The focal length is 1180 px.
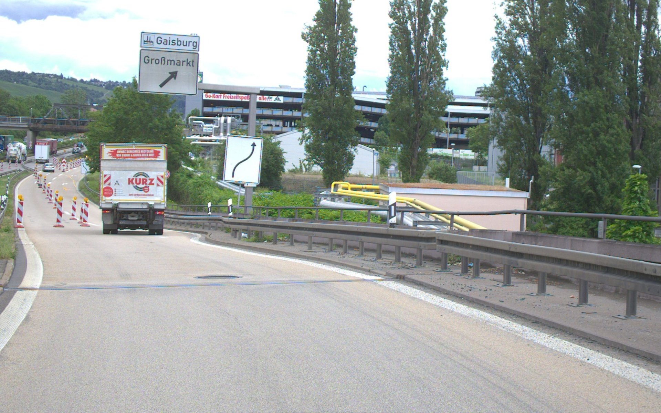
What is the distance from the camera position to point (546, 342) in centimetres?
1125

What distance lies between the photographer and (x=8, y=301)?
1548cm

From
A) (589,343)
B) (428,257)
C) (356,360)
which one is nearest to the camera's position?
(356,360)

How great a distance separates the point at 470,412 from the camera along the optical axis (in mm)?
7889

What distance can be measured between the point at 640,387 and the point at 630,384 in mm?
187

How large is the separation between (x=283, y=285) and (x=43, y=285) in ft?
12.2

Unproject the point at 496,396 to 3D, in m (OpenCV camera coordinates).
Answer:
(1.21, 1.38, 8.44)

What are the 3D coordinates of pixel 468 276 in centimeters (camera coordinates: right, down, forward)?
(215, 113, 1814)

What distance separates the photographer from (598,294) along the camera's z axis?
15359 mm

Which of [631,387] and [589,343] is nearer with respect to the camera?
[631,387]

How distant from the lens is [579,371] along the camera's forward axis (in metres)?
9.50

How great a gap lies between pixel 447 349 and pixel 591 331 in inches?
65.6

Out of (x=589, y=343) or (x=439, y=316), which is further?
(x=439, y=316)

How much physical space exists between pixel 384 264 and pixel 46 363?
1252 centimetres

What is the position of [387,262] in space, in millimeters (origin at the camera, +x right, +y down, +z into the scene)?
(1139, 1137, 22638)

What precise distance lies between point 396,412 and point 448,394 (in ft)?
2.45

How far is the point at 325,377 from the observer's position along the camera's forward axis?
9328 millimetres

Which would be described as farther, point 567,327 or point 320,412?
point 567,327

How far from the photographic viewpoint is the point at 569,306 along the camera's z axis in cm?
1391

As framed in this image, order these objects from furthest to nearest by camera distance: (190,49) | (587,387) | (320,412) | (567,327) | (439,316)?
(190,49), (439,316), (567,327), (587,387), (320,412)

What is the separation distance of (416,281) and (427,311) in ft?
13.9

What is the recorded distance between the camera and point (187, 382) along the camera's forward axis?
919 centimetres

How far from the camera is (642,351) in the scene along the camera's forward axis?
1020 centimetres
